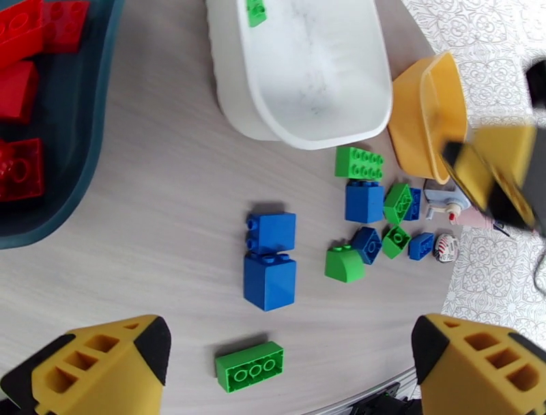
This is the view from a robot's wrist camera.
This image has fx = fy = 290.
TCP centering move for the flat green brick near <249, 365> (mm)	left: 31, down: 151
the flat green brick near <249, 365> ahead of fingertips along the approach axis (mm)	75
